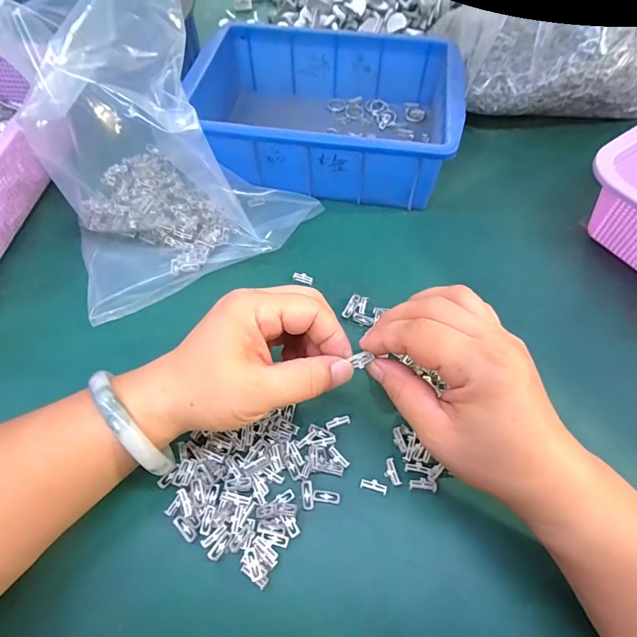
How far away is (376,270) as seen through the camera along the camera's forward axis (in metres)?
0.35

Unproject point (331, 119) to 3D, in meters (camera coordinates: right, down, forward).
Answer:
(0.015, -0.216, 0.441)

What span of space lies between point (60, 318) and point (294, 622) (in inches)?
10.48

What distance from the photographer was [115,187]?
361 mm

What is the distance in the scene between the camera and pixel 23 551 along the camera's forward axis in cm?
20.3

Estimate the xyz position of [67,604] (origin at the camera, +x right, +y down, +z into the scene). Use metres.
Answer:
(-0.140, 0.160, 0.227)

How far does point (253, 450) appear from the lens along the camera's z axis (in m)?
0.26

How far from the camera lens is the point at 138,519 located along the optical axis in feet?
0.81

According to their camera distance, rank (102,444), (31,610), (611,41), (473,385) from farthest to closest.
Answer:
(611,41) → (31,610) → (102,444) → (473,385)

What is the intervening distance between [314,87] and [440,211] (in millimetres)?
214

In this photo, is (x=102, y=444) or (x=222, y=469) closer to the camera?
(x=102, y=444)

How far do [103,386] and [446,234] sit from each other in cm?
29.5

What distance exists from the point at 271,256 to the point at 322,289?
5.6 cm

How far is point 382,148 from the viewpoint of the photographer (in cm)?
32.4

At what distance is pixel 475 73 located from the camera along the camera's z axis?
0.41 m

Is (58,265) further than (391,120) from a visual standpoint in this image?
No

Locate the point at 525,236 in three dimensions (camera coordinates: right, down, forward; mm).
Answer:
(187, -73, 365)

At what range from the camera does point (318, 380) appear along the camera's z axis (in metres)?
0.21

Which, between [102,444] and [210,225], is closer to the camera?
[102,444]

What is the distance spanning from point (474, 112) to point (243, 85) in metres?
0.26

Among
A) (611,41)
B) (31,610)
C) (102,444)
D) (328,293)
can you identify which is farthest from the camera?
(611,41)

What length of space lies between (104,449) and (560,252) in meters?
0.37

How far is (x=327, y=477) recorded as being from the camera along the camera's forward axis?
0.846 ft
